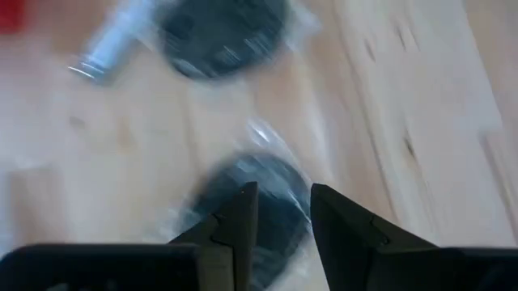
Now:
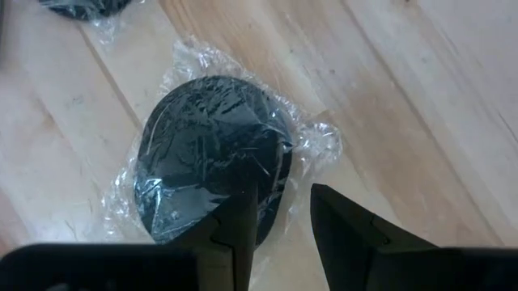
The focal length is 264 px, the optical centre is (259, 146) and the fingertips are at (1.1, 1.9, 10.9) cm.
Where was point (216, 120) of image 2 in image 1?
[262, 186]
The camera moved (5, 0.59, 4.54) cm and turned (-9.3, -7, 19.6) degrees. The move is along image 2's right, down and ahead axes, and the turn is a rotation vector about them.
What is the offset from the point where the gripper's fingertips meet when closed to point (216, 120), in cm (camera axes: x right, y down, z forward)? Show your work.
Match in image 1: (262, 186)
Lens distortion: small
With the camera's turn undone = (262, 186) rotated by (9.3, 7, -19.6) degrees = (300, 135)
Disparity in x = 300 − 216 = 84 px
Pixels from centre = 300 − 259 = 41 px
Depth = (focal length × move right − pixels from centre × move ahead) ÷ disparity = (264 × 5 − 41 × 4.54) ÷ 84 = (1320 − 186.14) ÷ 84 = 1133.86 ÷ 84 = 13.5 cm
Right of the camera = (x − centre x) × depth ÷ focal length = (216 − 259) × 13.5 ÷ 264 = -2.2 cm
Down from the camera = (y − centre y) × depth ÷ focal length = (120 − 146) × 13.5 ÷ 264 = -1.3 cm
From the fingertips = (right, down, depth) − fingertips = (-2.2, -1.3, 13.5) − (1.1, 1.9, 10.9) = (-3.3, -3.2, 2.6) cm
Between the fingers? no
